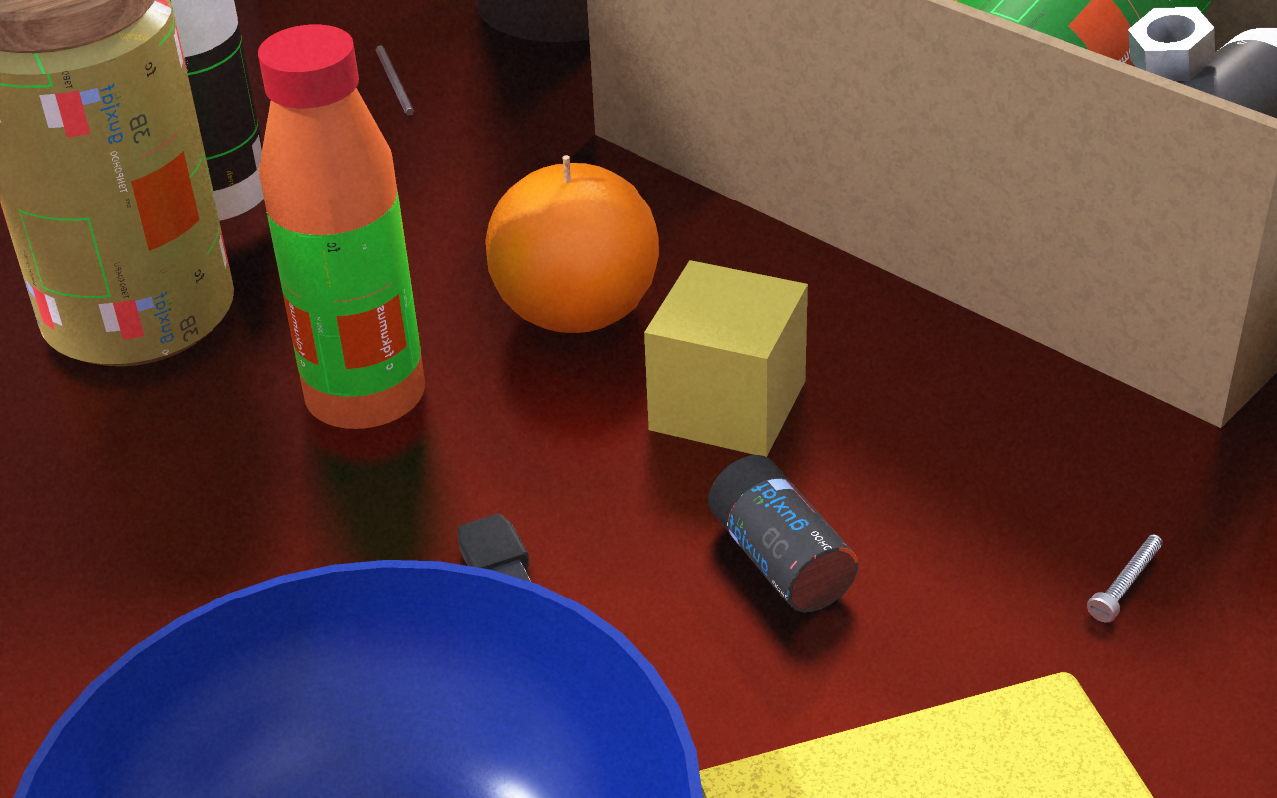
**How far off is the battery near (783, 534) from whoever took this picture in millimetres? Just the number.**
580

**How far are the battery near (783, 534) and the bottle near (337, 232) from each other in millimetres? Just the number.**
175

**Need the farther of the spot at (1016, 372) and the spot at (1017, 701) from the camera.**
spot at (1016, 372)

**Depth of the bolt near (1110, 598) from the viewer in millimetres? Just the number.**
575

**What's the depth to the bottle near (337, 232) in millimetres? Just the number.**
610

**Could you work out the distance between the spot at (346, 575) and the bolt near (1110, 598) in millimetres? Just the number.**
233

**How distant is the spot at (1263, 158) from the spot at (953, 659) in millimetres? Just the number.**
183

